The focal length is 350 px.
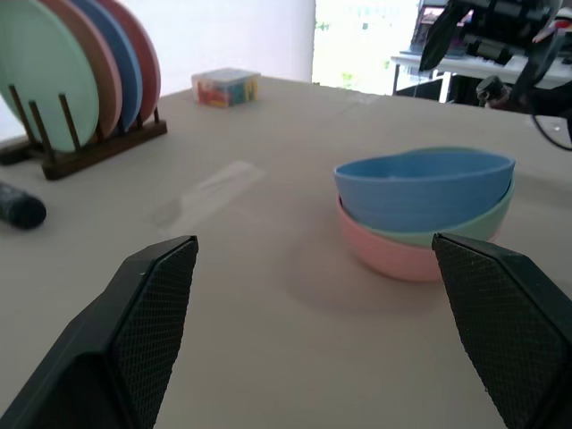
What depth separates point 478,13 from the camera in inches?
12.63

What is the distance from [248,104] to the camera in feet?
2.459

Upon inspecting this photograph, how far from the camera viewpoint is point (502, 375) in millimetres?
70

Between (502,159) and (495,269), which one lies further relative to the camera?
(502,159)

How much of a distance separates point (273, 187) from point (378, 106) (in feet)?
1.363

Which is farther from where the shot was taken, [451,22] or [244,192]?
[244,192]

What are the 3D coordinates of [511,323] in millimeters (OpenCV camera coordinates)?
(44, 21, 68)

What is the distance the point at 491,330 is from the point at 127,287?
7.5 cm

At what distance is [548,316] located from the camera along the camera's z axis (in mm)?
61

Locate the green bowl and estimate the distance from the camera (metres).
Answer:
(483, 225), 0.248 metres

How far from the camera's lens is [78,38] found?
1.395 ft

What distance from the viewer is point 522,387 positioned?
65 millimetres

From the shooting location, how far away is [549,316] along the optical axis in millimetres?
61

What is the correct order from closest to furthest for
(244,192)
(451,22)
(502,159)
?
1. (502,159)
2. (451,22)
3. (244,192)

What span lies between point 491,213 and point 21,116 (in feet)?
1.938

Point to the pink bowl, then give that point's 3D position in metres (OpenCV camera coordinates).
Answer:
[392,257], at (0.082, 0.031, 0.267)

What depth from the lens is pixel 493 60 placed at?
344 millimetres

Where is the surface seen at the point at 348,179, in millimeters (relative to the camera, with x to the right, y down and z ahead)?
(47, -28, 264)

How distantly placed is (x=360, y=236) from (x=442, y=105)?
61.4cm
